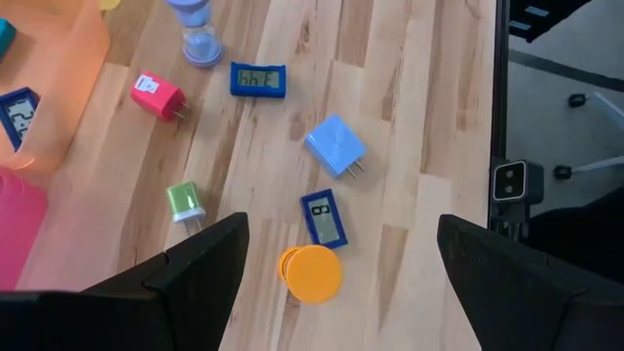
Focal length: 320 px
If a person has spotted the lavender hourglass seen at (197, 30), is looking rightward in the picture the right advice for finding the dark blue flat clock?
yes

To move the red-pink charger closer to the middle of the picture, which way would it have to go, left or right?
right

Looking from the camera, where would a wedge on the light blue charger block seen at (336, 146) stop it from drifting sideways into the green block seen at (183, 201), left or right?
left

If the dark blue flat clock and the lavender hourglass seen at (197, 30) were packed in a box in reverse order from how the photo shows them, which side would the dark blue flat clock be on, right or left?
left

